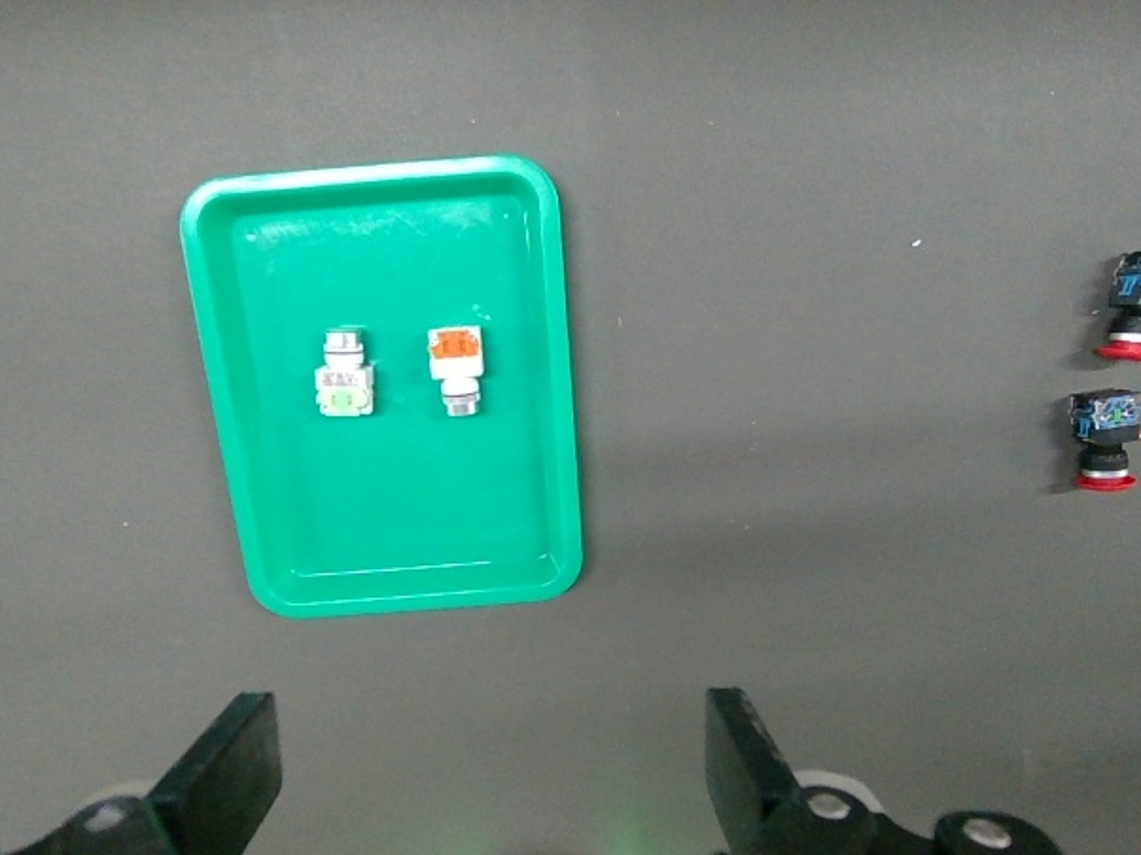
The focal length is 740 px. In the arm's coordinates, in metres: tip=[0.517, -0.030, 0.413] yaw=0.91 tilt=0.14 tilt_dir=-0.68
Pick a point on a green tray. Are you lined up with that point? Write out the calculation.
Green tray: pixel (403, 511)
Spot straight below the gripper: (528, 419)
Offset right in the image ≈ -0.103 m
Offset up in the image ≈ -0.073 m
Image right, in the arm's axes = (cos(yaw), sin(yaw)) = (cos(0.91), sin(0.91)) = (0.614, 0.790)
Image up, in the arm's axes = (-sin(yaw), cos(yaw)) = (-0.790, 0.614)
Move = offset right × image right + offset up × image up = -0.103 × (0.614, 0.790) + (-0.073) × (-0.790, 0.614) = (-0.006, -0.126) m
Goal = tip + move = (0.517, -0.030) + (-0.006, -0.126) = (0.511, -0.156) m
Distance to move = √((-0.006)² + (-0.126)²) = 0.126 m
Lined up (within 0.02 m)? 0.126 ≥ 0.02, so no
